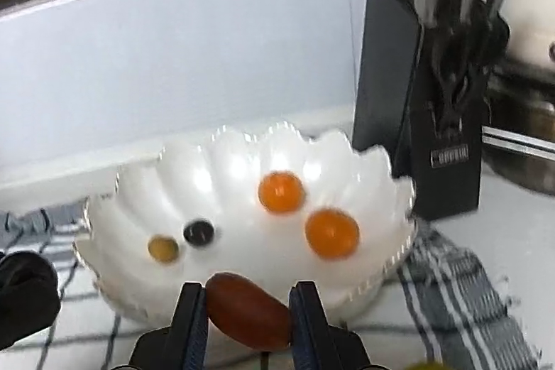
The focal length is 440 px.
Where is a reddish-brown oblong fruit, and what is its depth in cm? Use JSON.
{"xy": [239, 308], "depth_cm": 11.8}
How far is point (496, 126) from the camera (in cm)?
43.2
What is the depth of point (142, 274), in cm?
37.0
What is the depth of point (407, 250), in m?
0.283
